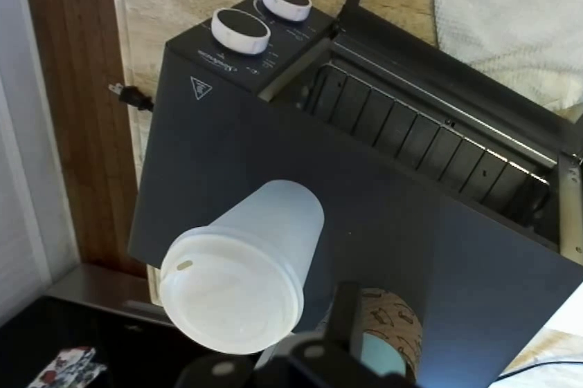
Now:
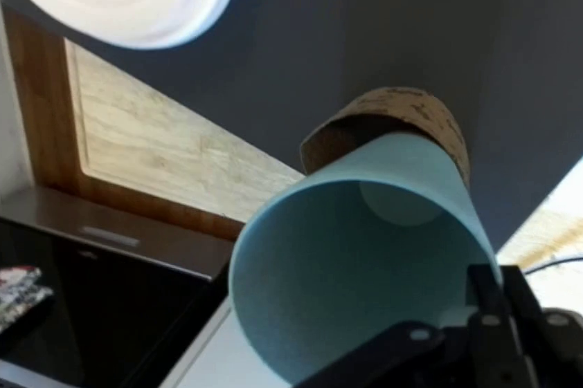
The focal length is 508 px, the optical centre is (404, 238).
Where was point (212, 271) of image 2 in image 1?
hidden
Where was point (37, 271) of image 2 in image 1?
[92, 350]
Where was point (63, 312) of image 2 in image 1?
[111, 385]
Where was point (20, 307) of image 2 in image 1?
[80, 385]
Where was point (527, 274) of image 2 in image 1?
[516, 373]
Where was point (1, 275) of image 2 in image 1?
[61, 356]
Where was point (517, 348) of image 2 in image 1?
on the gripper
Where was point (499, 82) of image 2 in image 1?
[464, 307]
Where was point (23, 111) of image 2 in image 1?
[69, 200]
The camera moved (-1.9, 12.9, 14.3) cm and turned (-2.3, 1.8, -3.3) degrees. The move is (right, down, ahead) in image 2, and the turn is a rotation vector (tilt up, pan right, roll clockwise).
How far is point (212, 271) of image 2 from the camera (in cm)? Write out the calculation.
In image 1: hidden, so can't triangulate
Depth ≈ 157.7 cm
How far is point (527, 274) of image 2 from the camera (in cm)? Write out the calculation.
In image 1: (516, 373)
Lens distortion: small
Without the rotation = (516, 373) rotated by (2.3, -1.8, 3.3) degrees = (491, 356)
Shift in y = 356 - 274 = 82 px
Pixels from centre = 356 - 238 = 118 px
Depth = (focal length × move down - pixels from centre × move ahead) / shift = (508 × 12.9 - 118 × 14.3) / 82 = (6553.2 - 1687.4) / 82 = 4865.8 / 82 = 59.3 cm
